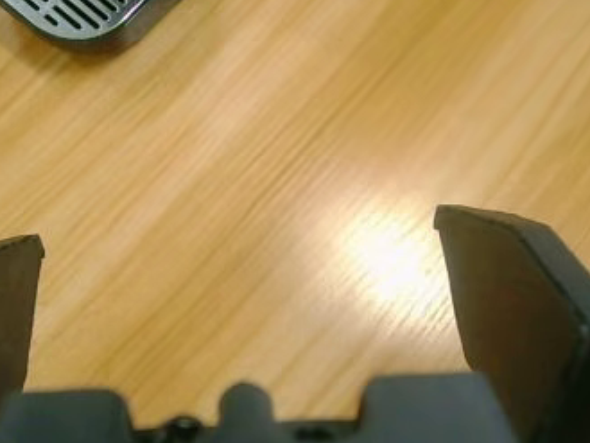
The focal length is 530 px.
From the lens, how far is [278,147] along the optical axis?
11.14 inches

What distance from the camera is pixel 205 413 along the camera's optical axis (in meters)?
0.24

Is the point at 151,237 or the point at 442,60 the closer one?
the point at 151,237

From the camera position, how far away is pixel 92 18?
0.26 metres

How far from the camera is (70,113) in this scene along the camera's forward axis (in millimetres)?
268

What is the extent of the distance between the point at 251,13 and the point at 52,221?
0.503 ft

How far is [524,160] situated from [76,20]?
0.786 ft

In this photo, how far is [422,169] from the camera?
0.962 feet

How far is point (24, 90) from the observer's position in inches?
10.52

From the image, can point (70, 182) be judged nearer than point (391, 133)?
Yes

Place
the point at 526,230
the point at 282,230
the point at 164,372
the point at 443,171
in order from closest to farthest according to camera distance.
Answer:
the point at 526,230
the point at 164,372
the point at 282,230
the point at 443,171

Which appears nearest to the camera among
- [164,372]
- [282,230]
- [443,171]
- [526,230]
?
[526,230]

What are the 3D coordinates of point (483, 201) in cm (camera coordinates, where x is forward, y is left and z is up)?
(29.4, -9.8, 1.0)

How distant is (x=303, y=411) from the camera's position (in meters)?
0.25

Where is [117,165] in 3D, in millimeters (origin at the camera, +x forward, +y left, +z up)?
(266, 90, 28)

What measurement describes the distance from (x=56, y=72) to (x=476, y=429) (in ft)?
0.91

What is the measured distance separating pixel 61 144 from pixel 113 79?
44 mm

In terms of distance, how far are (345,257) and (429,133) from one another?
82mm

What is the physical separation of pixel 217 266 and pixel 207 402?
0.218ft

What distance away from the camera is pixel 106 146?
26.7 cm

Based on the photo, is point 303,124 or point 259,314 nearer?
point 259,314

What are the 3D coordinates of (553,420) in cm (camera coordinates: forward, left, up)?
(8.4, -4.0, -3.1)

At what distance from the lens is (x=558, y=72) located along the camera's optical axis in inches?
12.65
